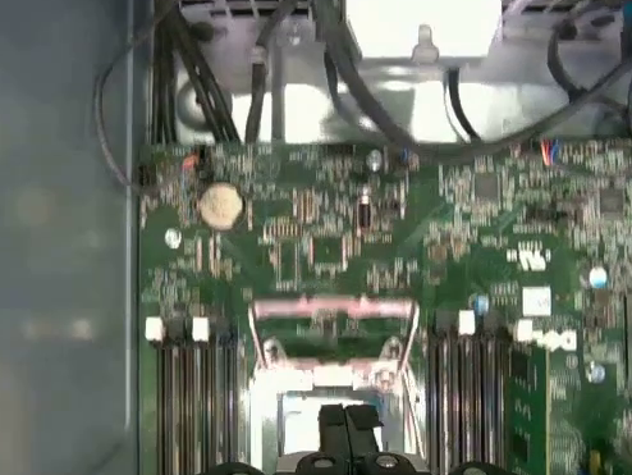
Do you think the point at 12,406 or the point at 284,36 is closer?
the point at 12,406

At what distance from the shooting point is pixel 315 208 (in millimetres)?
237

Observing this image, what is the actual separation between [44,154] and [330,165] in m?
0.121

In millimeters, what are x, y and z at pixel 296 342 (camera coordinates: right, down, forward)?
(-9, 48, 235)

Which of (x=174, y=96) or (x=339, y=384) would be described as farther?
(x=174, y=96)

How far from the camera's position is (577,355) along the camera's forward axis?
233 millimetres

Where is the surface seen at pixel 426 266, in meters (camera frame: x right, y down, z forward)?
(0.051, 0.014, 0.235)

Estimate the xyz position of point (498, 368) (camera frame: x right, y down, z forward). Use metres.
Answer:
(0.082, 0.059, 0.229)

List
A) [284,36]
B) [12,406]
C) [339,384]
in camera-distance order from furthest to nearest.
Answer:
[284,36] → [339,384] → [12,406]

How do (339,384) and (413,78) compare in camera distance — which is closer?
(339,384)

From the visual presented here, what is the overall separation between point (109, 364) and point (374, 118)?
0.147m

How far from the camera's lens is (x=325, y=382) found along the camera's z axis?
0.751ft

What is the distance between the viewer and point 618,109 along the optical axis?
0.761 ft

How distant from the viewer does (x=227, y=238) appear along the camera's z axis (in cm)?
23.7

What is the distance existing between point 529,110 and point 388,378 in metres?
0.147

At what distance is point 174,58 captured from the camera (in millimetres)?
255

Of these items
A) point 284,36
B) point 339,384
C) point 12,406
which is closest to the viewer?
point 12,406

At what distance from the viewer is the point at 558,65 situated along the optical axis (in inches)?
8.81

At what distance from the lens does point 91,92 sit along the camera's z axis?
0.196 m

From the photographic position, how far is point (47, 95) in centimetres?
16.2

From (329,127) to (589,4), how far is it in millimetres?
133

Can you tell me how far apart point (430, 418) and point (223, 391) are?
3.77 inches

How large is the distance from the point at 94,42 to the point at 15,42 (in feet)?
0.190
